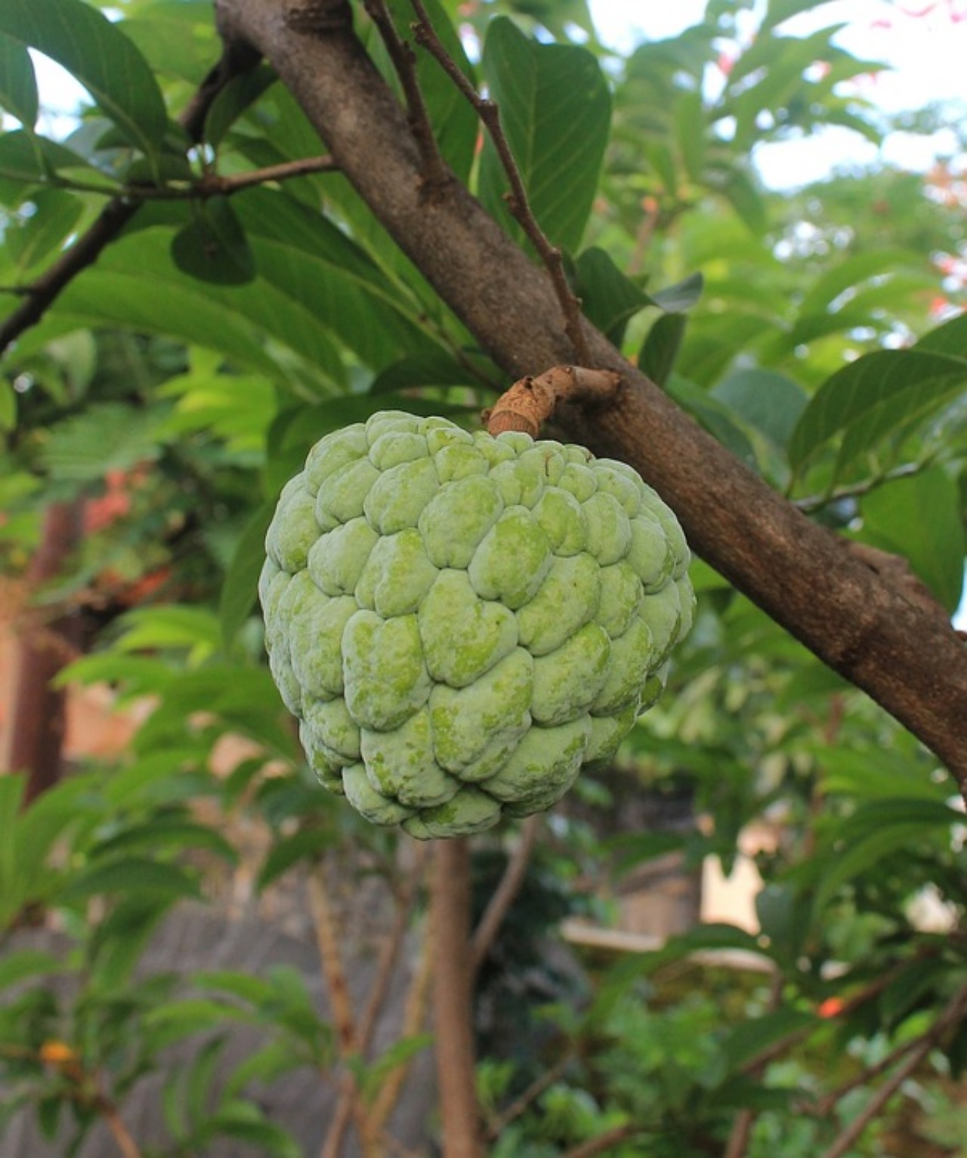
- depth order the slender branch located at (504, 893) vs the fruit stem - farther: the slender branch
- the small twig located at (204, 184) camera range: 37.2 centimeters
- depth to the green leaf located at (547, 130): 37.5 centimeters
- shallower of the surface at (433, 569) and the surface at (157, 289): the surface at (433, 569)
- the surface at (392, 342) distance to camera: 42.6 centimeters
- sensor-to-surface at (741, 800) distance: 63.9 centimeters
- 3D distance between the fruit stem located at (548, 397) and the slender branch located at (504, 893): 39.6 centimeters
